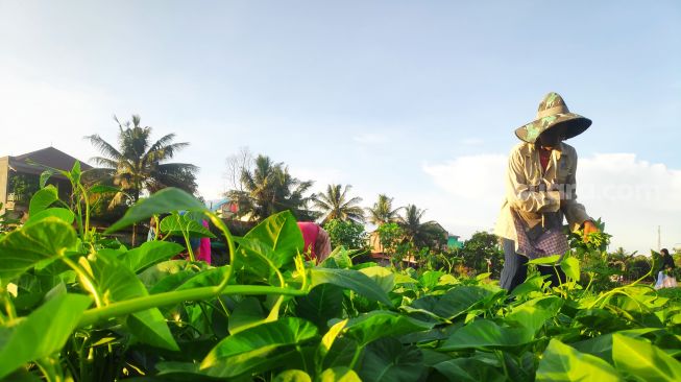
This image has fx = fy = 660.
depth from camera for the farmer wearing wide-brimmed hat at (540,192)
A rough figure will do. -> The depth is 3.5 m.
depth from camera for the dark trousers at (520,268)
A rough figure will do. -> The depth is 3.6 m.
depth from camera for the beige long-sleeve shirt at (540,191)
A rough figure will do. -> The depth is 3.6 m.
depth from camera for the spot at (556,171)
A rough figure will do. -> The depth is 3.6 m.
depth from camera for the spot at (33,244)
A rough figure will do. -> The depth is 1.2 m.
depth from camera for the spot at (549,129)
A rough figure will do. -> The depth is 3.6 m.
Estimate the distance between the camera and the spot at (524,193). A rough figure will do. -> I'd say 3.6 m.
